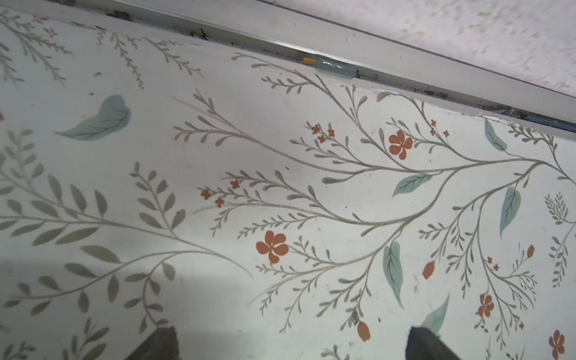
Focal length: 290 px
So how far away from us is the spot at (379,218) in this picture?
0.164 m
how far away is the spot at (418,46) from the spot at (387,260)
0.144 m
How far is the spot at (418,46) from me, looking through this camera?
0.206 m
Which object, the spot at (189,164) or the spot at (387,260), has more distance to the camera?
the spot at (387,260)
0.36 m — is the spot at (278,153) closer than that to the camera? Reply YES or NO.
YES
